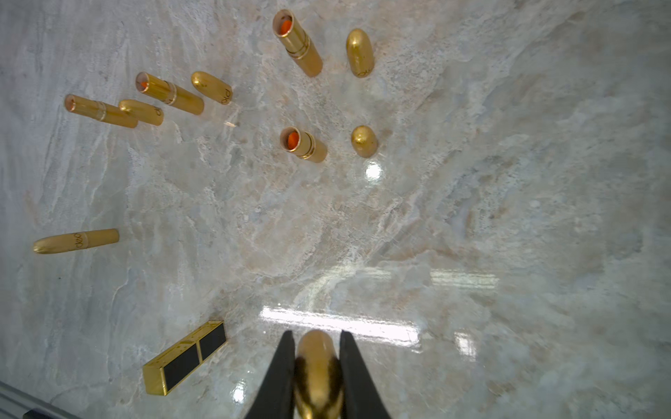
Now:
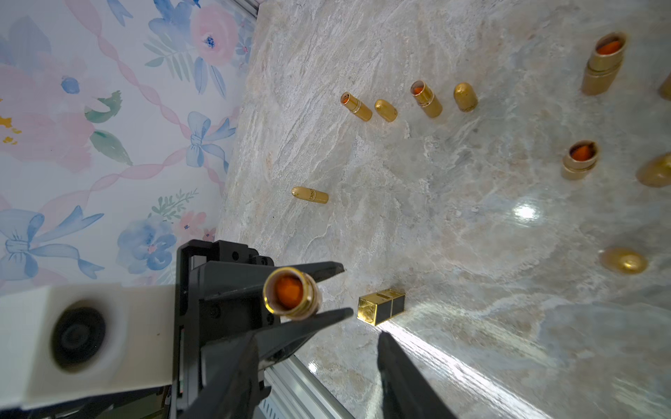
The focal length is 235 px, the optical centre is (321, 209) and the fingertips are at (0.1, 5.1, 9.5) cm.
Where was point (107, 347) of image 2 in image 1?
out of view
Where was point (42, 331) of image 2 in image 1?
out of view
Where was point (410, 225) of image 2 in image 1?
[209, 243]
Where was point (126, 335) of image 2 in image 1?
out of view
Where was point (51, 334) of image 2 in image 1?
out of view
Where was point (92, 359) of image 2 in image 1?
out of view
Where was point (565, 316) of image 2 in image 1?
[342, 292]
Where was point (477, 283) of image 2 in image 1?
[278, 285]
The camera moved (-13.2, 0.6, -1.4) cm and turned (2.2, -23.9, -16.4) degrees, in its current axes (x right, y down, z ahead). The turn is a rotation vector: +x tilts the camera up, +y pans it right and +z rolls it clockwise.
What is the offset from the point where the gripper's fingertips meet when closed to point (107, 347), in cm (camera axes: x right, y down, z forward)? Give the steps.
Match in image 1: out of view, so can't triangulate
Depth ≈ 9.6 cm
Right of the camera ≈ -8.7 cm
Down from the camera ≈ 5.3 cm
From the fingertips = (right, down, depth) - fingertips = (-8.7, 5.3, 9.6) - (0.1, 5.1, 9.5) = (-8.8, 0.2, 0.1) cm
If I closed now, would that point be between the fingertips? no
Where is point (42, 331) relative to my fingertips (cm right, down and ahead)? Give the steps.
Match in image 1: out of view, so can't triangulate
Depth ≈ 7.8 cm
Right of the camera ≈ -9.3 cm
Down from the camera ≈ 3.8 cm
From the fingertips = (right, down, depth) - fingertips = (-9.3, 3.8, 7.8) - (0.1, 5.1, 9.5) = (-9.4, -1.3, -1.7) cm
If I closed now, would that point be between the fingertips? no
